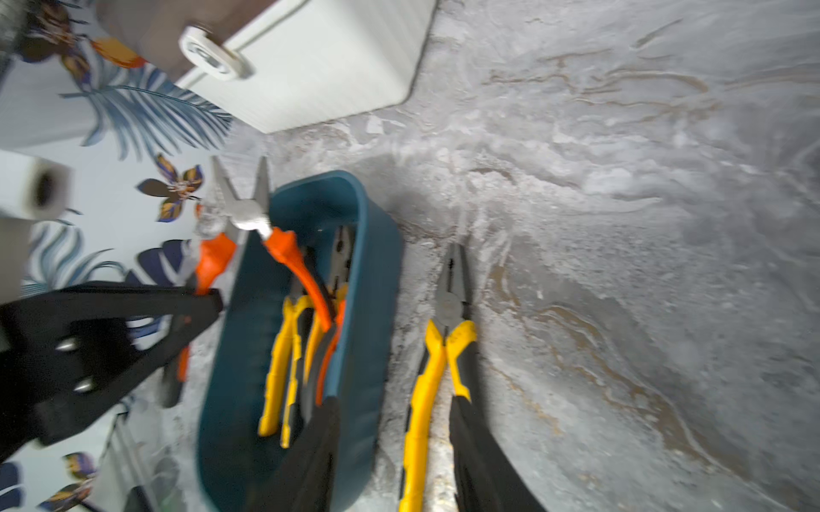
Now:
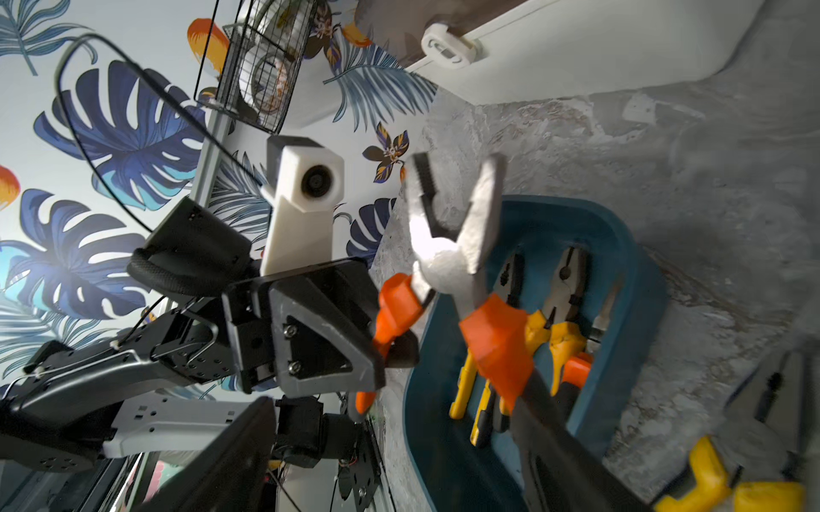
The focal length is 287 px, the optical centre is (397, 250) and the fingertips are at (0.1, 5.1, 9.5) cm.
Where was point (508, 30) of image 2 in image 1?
[261, 43]
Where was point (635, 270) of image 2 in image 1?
[365, 209]
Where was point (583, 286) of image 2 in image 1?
[351, 250]
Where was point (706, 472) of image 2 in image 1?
[433, 342]
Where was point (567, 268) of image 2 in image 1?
[341, 241]
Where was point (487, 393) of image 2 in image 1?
[292, 383]
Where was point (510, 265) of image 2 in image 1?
[306, 257]
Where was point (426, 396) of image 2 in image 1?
[230, 423]
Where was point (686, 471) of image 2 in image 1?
[425, 351]
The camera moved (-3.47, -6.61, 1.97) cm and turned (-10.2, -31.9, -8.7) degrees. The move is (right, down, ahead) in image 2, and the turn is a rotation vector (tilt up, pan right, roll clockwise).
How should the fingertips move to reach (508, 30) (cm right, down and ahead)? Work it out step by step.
In image 1: (261, 43)
Lens distortion: small, but non-square pixels can throw off triangulation
Estimated depth ≈ 22.7 cm
Right of the camera ≈ 8.8 cm
Down from the camera ≈ -16.3 cm
From the fingertips = (right, down, depth) − fingertips = (8.8, -16.3, 22.7) − (0.1, 5.1, 9.5) = (8.7, -21.4, 13.2) cm
Between the fingers? no
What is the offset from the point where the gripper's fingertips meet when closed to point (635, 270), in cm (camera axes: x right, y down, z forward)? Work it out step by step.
In image 1: (365, 209)
Lens distortion: small
Without the rotation = (365, 209) rotated by (10.2, 31.9, 8.7) degrees = (549, 154)
Parallax in y = 154 − 270 = -116 px
Pixels from centre = 154 − 250 = -96 px
Depth = (focal length × move down − pixels from centre × move ahead) ÷ parallax = (287 × (-6.61) − (-96) × 1.97) ÷ (-116) = (-1897.07 − (-189.12)) ÷ (-116) = -1707.95 ÷ (-116) = 14.7 cm
Right of the camera = (x − centre x) × depth ÷ focal length = (635 − 397) × 14.7 ÷ 287 = 12.2 cm
Down from the camera = (y − centre y) × depth ÷ focal length = (270 − 250) × 14.7 ÷ 287 = 1.0 cm
From the fingertips = (right, down, depth) − fingertips = (12.2, 1.0, 14.7) − (0.1, 5.1, 9.5) = (12.1, -4.1, 5.2) cm
Between the fingers? no
